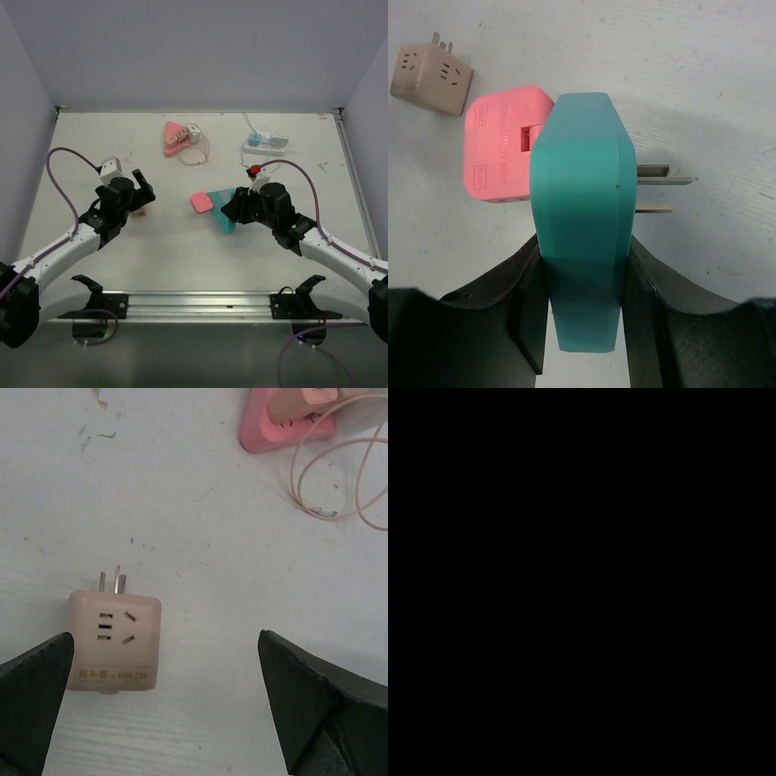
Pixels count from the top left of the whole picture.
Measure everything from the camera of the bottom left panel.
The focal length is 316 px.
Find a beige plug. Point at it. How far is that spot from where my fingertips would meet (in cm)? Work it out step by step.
Where the fingertips would meet: at (166, 636), depth ≈ 14.8 cm
Beige plug: at (114, 639), depth ≈ 18.2 cm
Ahead = object depth − fingertip depth = 18.2 − 14.8 = 3.4 cm
Right of the fingertips ≈ -3.2 cm
Down from the fingertips ≈ 0.8 cm
Total distance = √(ahead² + right² + down²) = √(3.4² + (-3.2)² + 0.8²) = 4.7 cm
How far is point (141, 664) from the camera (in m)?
0.186
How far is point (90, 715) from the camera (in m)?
0.224
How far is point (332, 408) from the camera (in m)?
0.279
